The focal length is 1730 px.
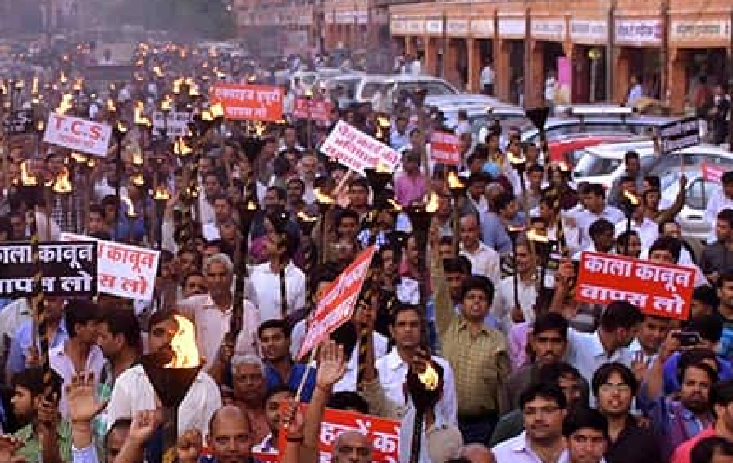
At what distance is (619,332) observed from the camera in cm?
1002

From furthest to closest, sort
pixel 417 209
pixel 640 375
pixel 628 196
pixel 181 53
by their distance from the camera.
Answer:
pixel 181 53 > pixel 628 196 > pixel 640 375 > pixel 417 209

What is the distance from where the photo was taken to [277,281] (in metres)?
12.0

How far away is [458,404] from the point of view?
988 centimetres

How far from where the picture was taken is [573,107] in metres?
31.2

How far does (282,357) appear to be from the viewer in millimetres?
9516

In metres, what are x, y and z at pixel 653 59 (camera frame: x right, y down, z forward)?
(6.53, -3.90, 40.46)

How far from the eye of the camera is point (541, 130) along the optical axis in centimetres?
1954

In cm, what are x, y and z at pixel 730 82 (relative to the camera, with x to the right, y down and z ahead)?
(665, -270, 3252)

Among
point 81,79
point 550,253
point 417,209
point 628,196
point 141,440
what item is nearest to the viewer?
point 141,440

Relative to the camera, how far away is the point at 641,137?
26.7m

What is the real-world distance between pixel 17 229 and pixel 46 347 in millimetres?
5311

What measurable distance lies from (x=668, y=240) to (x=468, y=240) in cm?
147

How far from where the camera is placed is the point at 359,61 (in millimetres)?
67588

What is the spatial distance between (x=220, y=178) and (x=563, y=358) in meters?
10.3

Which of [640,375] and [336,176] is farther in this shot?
[336,176]

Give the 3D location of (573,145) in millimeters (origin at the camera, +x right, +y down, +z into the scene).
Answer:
(3056, -1270, 26140)

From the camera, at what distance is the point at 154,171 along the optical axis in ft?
64.0

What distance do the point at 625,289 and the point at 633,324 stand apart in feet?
0.89

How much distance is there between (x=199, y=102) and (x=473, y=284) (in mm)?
18657

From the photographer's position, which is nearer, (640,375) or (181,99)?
(640,375)

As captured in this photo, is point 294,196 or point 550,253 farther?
point 294,196

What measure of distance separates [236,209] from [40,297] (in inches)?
194
